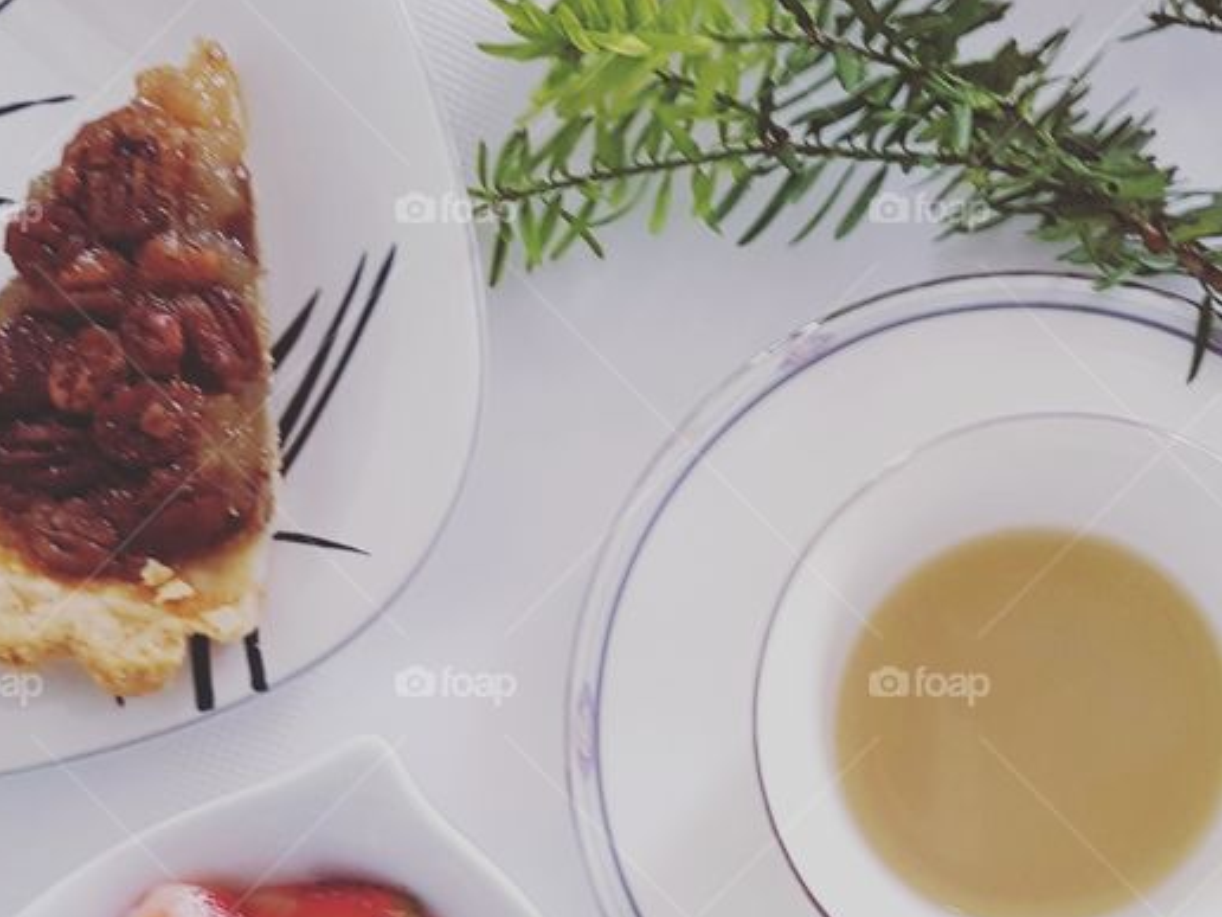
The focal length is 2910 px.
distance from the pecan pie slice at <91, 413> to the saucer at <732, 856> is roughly 133 mm
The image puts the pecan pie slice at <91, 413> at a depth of 495 mm.
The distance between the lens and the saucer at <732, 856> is 490 mm.
